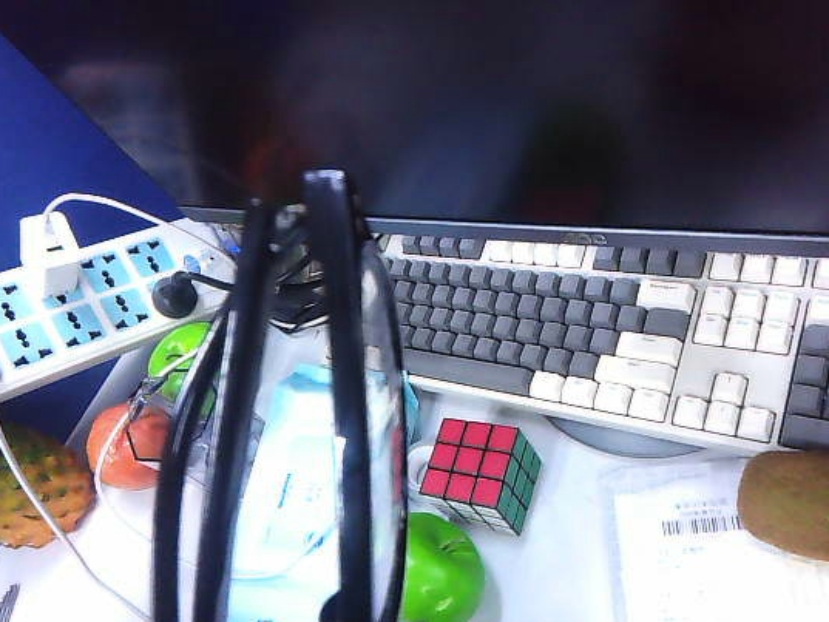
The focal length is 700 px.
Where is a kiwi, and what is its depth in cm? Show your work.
Pixel: (809, 507)
Endpoints: (803, 555), (820, 447)
Apparent size = sqrt((820 - 803)**2 + (555 - 447)**2) = 109 px
Physical size ~ 5.9 cm
Distance = focal length * physical size / apparent size = 700 * 5.9 / 109 = 37.9 cm
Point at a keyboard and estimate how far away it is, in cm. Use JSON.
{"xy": [636, 340], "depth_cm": 47.4}
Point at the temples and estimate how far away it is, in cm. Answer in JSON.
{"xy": [147, 389], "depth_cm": 57.5}
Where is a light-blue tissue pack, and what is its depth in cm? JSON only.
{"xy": [290, 510], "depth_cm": 51.9}
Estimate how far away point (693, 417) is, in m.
0.442
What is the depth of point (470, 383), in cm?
52.0
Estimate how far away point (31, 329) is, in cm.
60.2
